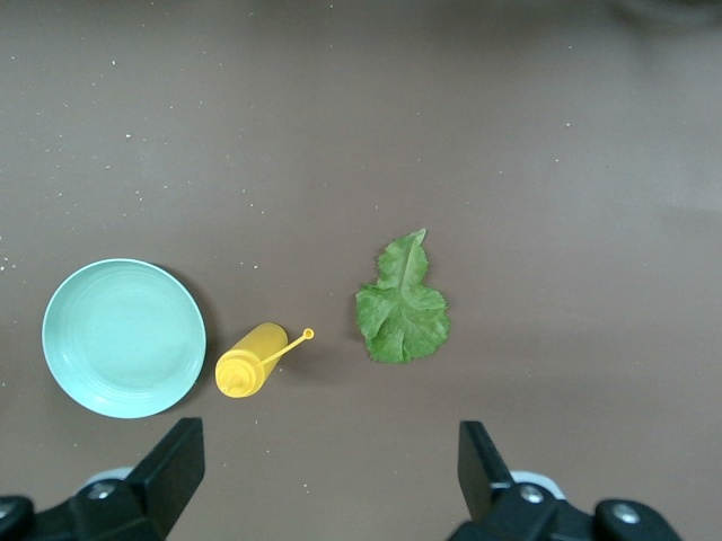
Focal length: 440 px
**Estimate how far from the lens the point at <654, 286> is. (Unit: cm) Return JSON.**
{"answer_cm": 54.2}

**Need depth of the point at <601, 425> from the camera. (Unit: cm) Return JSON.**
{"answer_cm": 55.7}

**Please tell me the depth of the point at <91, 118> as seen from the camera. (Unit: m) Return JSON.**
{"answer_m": 0.528}

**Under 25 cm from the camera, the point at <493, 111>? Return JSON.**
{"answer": false}

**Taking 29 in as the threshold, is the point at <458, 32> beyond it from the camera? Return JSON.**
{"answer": false}

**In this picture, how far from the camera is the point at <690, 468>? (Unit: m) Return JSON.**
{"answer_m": 0.562}

